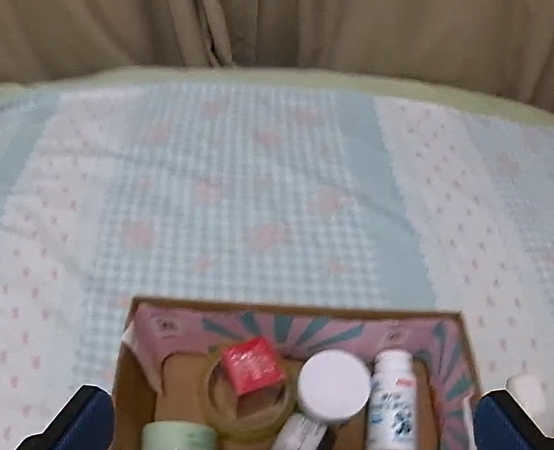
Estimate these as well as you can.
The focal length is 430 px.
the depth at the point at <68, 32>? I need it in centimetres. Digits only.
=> 75.7
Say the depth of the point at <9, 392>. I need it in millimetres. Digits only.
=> 385
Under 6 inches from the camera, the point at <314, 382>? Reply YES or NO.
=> NO.
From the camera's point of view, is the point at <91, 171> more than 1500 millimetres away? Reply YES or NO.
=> NO.
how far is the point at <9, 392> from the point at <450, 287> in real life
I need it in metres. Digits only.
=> 0.554
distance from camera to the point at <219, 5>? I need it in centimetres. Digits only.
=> 75.6
